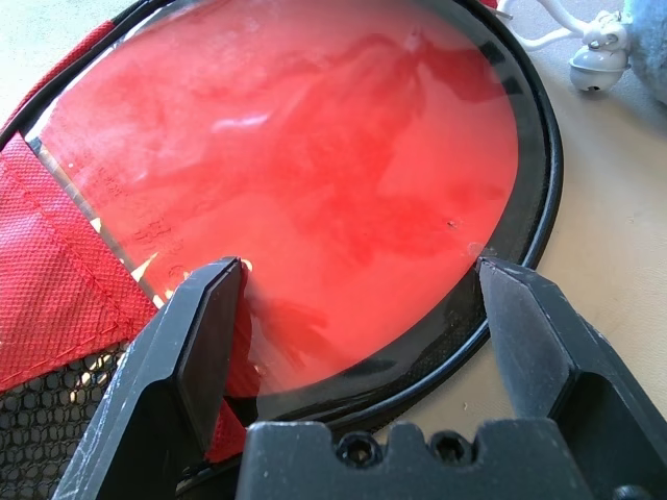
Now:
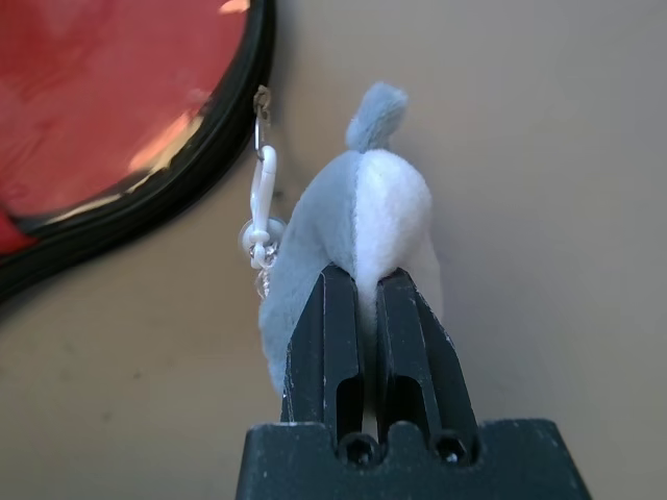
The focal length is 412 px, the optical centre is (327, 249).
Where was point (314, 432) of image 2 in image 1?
on the gripper
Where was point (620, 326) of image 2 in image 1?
out of view
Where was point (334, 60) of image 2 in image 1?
[622, 165]
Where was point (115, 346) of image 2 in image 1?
out of view
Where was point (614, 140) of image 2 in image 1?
out of view
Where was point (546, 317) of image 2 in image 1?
out of view
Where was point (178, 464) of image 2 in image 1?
out of view
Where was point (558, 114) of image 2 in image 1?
out of view
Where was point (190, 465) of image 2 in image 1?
out of view
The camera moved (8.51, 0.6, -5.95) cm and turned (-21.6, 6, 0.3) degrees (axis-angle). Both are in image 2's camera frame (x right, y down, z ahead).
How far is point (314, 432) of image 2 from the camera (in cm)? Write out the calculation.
In image 1: it moves with the camera, so can't triangulate
Estimated depth ≈ 6.1 cm
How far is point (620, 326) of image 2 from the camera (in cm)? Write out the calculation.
In image 1: out of view, so can't triangulate
Estimated depth ≈ 19.8 cm
